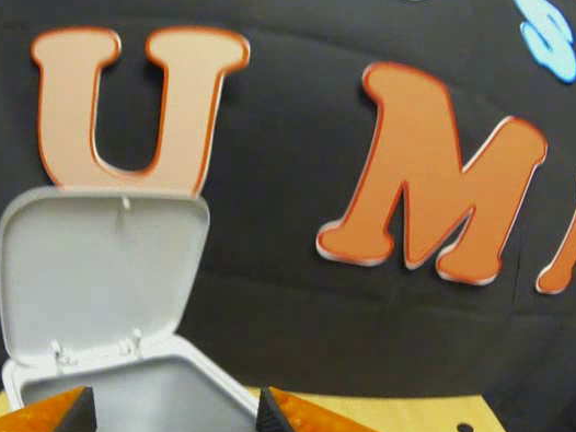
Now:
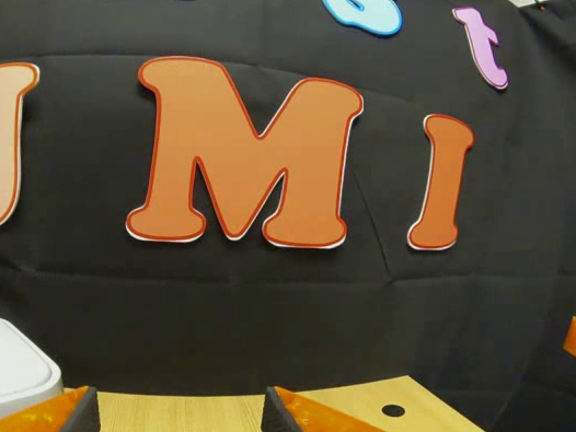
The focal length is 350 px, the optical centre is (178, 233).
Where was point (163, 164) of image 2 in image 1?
[371, 183]
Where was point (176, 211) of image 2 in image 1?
[370, 232]
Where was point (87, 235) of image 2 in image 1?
[264, 240]
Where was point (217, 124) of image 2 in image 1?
[430, 149]
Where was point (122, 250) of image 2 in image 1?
[299, 262]
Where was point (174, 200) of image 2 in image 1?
[371, 221]
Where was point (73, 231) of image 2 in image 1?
[257, 237]
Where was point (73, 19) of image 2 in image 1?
out of view
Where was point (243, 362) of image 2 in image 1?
[370, 375]
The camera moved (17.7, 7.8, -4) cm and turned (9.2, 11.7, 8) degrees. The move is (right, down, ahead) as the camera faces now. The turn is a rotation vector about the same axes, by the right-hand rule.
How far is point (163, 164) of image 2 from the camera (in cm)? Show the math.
In image 1: (371, 183)
Lens distortion: too large to triangulate
Depth by eye ~ 49.4 cm
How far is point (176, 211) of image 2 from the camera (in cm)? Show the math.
In image 1: (370, 232)
Lens distortion: too large to triangulate
Depth by eye ~ 51.1 cm
